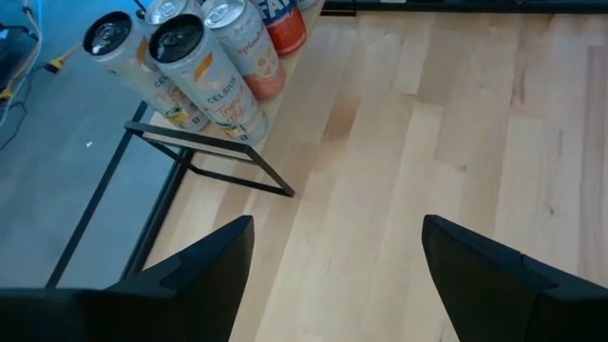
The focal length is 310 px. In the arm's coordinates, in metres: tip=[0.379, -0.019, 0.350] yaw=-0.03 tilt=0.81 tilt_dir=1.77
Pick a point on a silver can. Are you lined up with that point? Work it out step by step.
Silver can: at (186, 51)
Going straight down, the gripper lands at: (374, 295)
Offset right in the picture: about -0.127 m
Offset up in the picture: about 0.173 m
Picture right, in the arm's axes = (cos(yaw), sin(yaw)) = (cos(-0.03), sin(-0.03)) = (1.000, -0.030)
Picture up, in the arm's axes = (-sin(yaw), cos(yaw)) = (0.030, 1.000)
Move = offset right * picture right + offset up * picture up = -0.127 * (1.000, -0.030) + 0.173 * (0.030, 1.000) = (-0.122, 0.177) m
Target = tip + move = (0.379, -0.019) + (-0.122, 0.177) = (0.257, 0.158) m
Distance to move = sqrt((-0.122)^2 + 0.177^2) = 0.215 m
Lined up (within 0.02 m)? 0.215 >= 0.02, so no
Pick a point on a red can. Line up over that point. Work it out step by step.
Red can: at (279, 28)
Going straight down, the gripper lands at: (374, 295)
Offset right in the picture: about -0.080 m
Offset up in the picture: about 0.295 m
Picture right, in the arm's axes = (cos(yaw), sin(yaw)) = (cos(-0.03), sin(-0.03)) = (1.000, -0.030)
Picture up, in the arm's axes = (-sin(yaw), cos(yaw)) = (0.030, 1.000)
Move = offset right * picture right + offset up * picture up = -0.080 * (1.000, -0.030) + 0.295 * (0.030, 1.000) = (-0.071, 0.297) m
Target = tip + move = (0.379, -0.019) + (-0.071, 0.297) = (0.308, 0.278) m
Distance to move = sqrt((-0.071)^2 + 0.297^2) = 0.305 m
Lined up to begin with (within 0.02 m)? 0.305 >= 0.02, so no
